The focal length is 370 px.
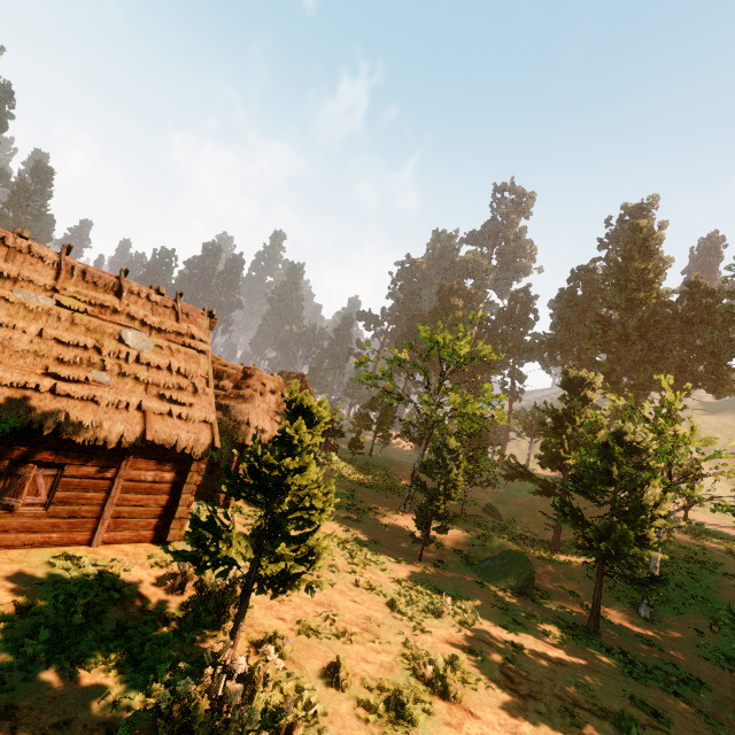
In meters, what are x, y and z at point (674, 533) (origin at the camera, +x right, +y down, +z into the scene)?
(21.76, 11.75, 26.03)

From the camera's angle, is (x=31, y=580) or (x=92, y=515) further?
(x=92, y=515)

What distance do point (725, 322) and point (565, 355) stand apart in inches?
829

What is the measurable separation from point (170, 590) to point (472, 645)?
9223 millimetres

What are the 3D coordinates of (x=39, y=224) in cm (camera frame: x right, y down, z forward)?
(-6803, -2967, 7625)

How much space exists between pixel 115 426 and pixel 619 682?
1739 centimetres

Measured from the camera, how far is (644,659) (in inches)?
547

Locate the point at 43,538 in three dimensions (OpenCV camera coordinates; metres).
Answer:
(-8.51, 4.47, 9.64)

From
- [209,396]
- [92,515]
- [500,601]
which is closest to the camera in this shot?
[92,515]

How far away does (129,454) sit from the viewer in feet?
35.2

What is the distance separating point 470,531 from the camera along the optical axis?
24.1 metres

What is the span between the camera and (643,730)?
9.27 m

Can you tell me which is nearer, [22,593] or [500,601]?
[22,593]

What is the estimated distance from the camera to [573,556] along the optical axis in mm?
25562

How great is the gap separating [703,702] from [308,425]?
16.1 m

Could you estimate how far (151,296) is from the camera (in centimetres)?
1373

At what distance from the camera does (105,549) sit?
10469mm

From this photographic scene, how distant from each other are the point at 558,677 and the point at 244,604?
33.1 ft

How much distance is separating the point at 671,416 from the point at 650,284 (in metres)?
33.0

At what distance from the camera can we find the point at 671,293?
51.7m

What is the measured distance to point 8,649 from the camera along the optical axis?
6781 millimetres

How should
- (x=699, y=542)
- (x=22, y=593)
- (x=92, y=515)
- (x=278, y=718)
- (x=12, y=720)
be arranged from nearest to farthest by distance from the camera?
1. (x=12, y=720)
2. (x=278, y=718)
3. (x=22, y=593)
4. (x=92, y=515)
5. (x=699, y=542)

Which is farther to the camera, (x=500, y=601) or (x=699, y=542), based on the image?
(x=699, y=542)
